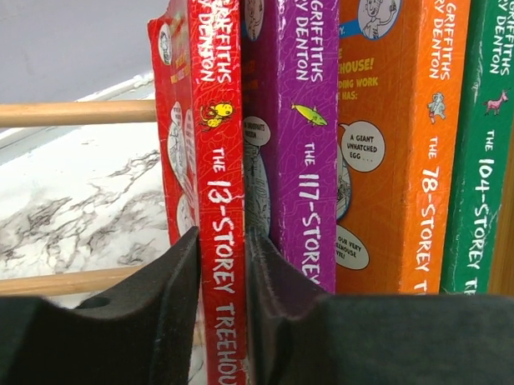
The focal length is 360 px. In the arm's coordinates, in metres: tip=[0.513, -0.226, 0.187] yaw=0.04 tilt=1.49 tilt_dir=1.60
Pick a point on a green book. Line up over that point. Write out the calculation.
Green book: pixel (499, 16)
Going straight down, the gripper lands at: (223, 234)
Offset right in the image ≈ 0.091 m
Offset up in the image ≈ 0.052 m
Image right, in the arm's axes = (cos(yaw), sin(yaw)) = (cos(0.04), sin(0.04)) = (0.999, 0.040)
Image up, in the arm's axes = (-sin(yaw), cos(yaw)) = (-0.040, 0.999)
Move = offset right * image right + offset up * image up = 0.091 * (0.999, 0.040) + 0.052 * (-0.040, 0.999) = (0.089, 0.056) m
Goal = tip + move = (0.513, -0.226) + (0.089, 0.056) = (0.602, -0.170) m
Length of the move = sqrt(0.089^2 + 0.056^2) = 0.105 m
Lined up to begin with (within 0.02 m)? 0.105 >= 0.02, so no
